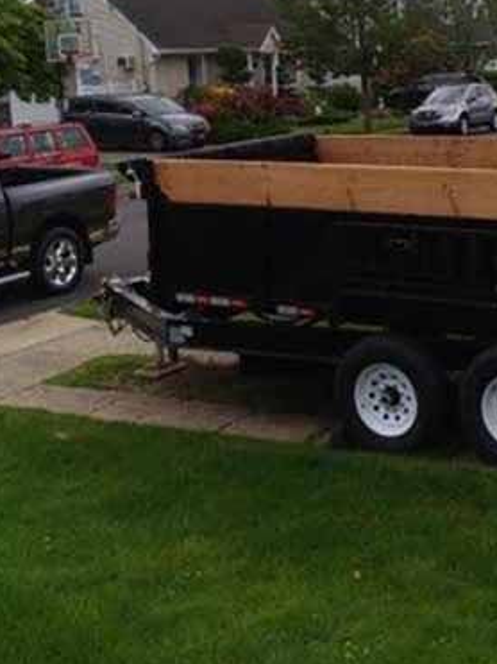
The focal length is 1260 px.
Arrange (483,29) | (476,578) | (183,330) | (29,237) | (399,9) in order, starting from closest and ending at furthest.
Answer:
1. (476,578)
2. (183,330)
3. (29,237)
4. (399,9)
5. (483,29)

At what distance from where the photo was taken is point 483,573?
5.49 metres

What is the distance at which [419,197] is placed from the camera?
695 cm

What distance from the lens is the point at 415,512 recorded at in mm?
6255

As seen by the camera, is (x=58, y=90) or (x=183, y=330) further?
(x=58, y=90)

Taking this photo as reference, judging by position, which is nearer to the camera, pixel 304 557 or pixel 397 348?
pixel 304 557

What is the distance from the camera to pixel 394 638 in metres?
4.94

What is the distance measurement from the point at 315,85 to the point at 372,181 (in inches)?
1772

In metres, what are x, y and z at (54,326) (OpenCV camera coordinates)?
(-1.79, -0.06, 11.93)

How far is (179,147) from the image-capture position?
35.0 meters

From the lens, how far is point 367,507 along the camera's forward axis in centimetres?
637

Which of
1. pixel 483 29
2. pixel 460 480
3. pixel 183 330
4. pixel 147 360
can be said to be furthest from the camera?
pixel 483 29

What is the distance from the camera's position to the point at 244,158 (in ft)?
30.7

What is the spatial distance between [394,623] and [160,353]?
14.3ft

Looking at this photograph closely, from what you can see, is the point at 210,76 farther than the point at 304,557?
Yes

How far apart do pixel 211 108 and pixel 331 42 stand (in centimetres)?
453

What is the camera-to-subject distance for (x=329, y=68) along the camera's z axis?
39989mm

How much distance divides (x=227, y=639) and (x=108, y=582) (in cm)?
85

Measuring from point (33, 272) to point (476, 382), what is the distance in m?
7.53

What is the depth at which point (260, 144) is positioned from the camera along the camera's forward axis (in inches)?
378

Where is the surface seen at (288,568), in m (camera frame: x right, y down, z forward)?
(0.18, 1.03, 5.72)

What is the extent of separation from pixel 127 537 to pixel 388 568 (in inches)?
52.3

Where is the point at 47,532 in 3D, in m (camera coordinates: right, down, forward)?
(-0.97, 0.96, 6.38)
